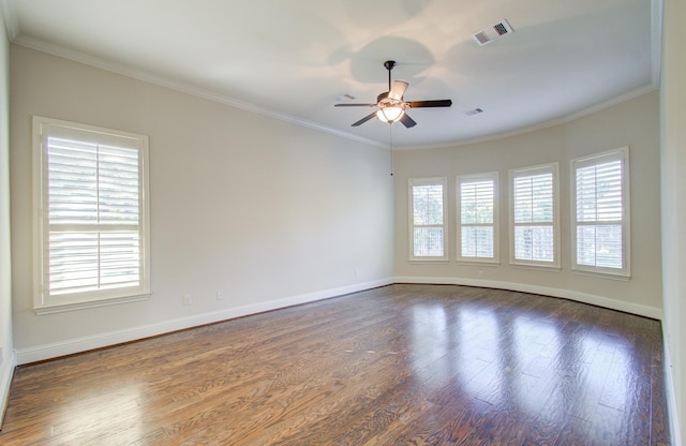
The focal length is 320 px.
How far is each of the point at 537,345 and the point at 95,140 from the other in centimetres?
512

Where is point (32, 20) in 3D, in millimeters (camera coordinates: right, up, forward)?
(-2695, 1755, 2799)

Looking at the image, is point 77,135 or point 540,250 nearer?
point 77,135

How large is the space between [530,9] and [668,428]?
3183mm

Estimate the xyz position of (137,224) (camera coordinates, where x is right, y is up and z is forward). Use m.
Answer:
(-2.31, -0.02, 3.63)

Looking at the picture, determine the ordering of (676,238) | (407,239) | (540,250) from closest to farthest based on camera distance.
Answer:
(676,238)
(540,250)
(407,239)

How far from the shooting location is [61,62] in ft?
10.6

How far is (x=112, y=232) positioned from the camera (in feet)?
11.3

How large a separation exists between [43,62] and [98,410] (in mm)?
3226

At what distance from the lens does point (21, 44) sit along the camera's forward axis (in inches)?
119

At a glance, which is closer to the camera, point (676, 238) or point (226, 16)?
point (676, 238)

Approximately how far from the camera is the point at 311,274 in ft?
18.0

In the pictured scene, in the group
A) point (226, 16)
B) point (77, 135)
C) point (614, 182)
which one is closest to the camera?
point (226, 16)

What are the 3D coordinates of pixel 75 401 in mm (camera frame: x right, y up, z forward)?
(-1984, -1324, 2391)

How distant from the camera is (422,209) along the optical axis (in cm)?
706

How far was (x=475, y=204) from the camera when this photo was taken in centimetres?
659

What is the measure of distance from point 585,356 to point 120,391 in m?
4.13

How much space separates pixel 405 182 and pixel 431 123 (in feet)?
5.85

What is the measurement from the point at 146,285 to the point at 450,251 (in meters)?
5.54

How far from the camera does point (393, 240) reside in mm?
7129

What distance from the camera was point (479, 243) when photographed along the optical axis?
6.57 m

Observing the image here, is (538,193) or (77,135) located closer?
(77,135)

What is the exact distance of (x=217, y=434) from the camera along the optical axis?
2.00 metres
